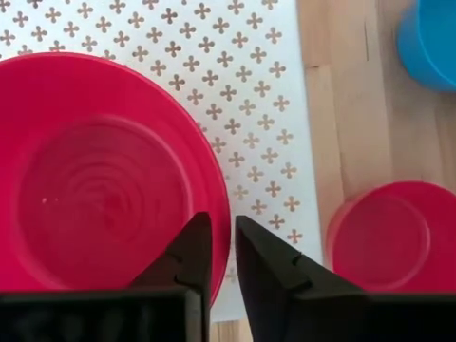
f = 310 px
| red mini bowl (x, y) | 59,190 |
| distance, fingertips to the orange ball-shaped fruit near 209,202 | no orange ball-shaped fruit in this image |
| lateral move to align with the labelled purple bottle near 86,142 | no labelled purple bottle in this image |
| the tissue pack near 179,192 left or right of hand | no tissue pack visible |
